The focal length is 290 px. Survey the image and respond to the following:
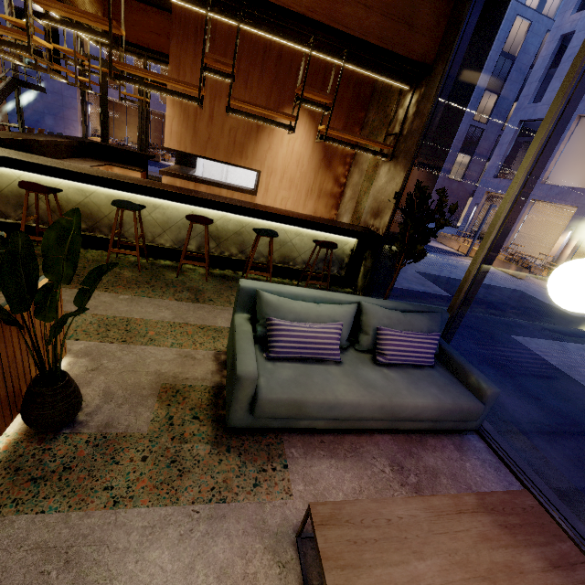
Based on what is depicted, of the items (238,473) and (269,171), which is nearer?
(238,473)

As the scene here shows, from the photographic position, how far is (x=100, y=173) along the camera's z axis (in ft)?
13.4

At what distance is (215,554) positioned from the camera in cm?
156

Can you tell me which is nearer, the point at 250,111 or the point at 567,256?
the point at 250,111

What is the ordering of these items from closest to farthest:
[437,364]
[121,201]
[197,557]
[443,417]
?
[197,557] → [443,417] → [437,364] → [121,201]

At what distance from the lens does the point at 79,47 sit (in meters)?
7.16

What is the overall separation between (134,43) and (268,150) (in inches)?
190

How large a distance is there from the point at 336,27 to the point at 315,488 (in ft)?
17.5

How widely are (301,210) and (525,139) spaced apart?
94.5 feet

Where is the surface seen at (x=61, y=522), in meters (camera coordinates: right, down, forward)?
(-1.21, 1.20, 1.53)

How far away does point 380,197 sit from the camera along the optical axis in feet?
17.3

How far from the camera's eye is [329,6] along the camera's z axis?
3854mm

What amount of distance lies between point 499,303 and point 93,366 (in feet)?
33.9

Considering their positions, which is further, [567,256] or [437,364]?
[567,256]

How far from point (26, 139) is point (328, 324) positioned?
269 inches

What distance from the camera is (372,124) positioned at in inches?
236

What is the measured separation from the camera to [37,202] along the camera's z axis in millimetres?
3988

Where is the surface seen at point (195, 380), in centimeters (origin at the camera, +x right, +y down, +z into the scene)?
(-88, 80, 264)

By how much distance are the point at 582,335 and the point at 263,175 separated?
31.2 ft

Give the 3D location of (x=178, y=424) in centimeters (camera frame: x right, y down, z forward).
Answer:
(-86, 99, 220)

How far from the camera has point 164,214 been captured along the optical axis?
4.73 m

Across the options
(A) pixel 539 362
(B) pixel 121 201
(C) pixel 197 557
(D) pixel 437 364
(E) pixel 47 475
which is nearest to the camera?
(C) pixel 197 557

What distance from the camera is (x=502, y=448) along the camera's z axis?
271 centimetres
